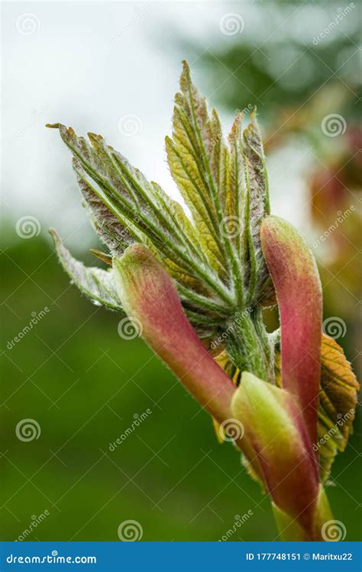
distance camera to the red-tinged bud sheath seen at 297,314 ... 136 mm
the green plant stem seen at 250,345 to the red-tinged bud sheath seen at 297,314 straight line ... 10 mm
distance the spot at 113,226 to the spot at 171,259 ... 9 mm
the spot at 118,261 distance from lens ... 140 mm
Euclidean distance the spot at 118,261 to the spot at 286,457 ... 35 mm
the spot at 113,226 observed depth ... 144 mm
the green plant stem seen at 250,345 z distance from camera ... 142 mm
distance from camera to the spot at 171,259 ... 143 mm
